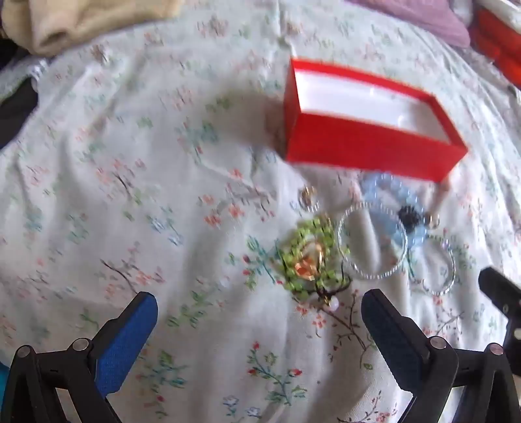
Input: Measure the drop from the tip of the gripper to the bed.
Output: Roughly 30 mm.
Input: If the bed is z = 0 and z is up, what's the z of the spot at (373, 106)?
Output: Roughly 28 mm.
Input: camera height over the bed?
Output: Roughly 164 mm.
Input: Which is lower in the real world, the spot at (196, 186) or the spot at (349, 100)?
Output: The spot at (196, 186).
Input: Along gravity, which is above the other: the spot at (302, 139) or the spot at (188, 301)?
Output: The spot at (302, 139).
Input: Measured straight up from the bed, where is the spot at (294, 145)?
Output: Roughly 15 mm.
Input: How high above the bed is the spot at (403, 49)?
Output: Roughly 17 mm.
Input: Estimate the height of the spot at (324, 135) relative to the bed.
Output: Roughly 30 mm.
